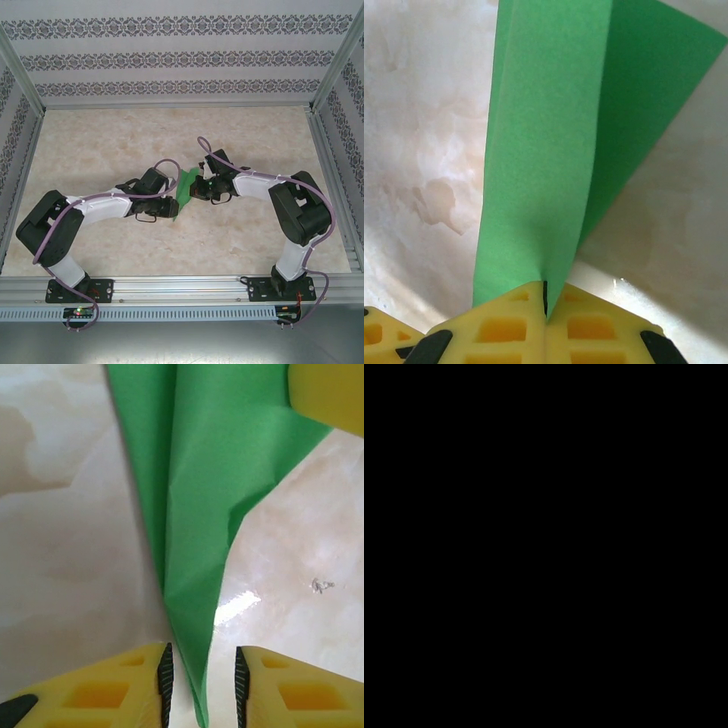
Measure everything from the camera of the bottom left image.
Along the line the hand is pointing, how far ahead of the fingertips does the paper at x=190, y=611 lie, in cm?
About 2.1 centimeters, forward only.
